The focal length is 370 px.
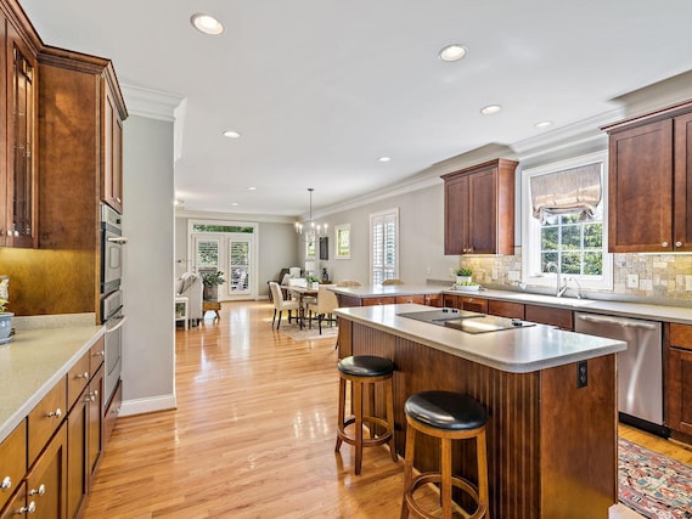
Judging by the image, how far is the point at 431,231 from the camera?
578cm

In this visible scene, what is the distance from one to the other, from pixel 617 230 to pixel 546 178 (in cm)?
119

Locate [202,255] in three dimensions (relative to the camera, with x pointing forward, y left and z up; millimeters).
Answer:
(10512, 3996, 101)

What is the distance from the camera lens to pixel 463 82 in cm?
280

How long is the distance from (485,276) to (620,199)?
6.47 feet

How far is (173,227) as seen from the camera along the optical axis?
10.4ft

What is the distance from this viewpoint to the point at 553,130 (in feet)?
12.5

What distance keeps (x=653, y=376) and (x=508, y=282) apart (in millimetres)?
1993

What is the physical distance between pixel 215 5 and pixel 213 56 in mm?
524

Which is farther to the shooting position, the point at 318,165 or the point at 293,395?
the point at 318,165

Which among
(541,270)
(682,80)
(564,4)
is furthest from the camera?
(541,270)

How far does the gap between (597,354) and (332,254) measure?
25.6ft

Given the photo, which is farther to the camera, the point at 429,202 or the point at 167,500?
the point at 429,202

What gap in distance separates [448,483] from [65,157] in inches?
103

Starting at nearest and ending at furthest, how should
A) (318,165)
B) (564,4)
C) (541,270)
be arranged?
(564,4) < (541,270) < (318,165)

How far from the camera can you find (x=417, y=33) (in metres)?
2.22

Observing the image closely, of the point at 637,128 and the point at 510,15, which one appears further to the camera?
the point at 637,128

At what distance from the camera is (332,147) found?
14.9 feet

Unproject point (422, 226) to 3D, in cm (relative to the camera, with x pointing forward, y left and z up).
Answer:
(597, -123, 53)

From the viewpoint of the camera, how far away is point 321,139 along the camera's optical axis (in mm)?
4210

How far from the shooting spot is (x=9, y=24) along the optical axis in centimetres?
175

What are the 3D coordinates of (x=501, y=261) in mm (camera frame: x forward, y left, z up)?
(4634, -1952, -31)

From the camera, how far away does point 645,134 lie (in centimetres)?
290
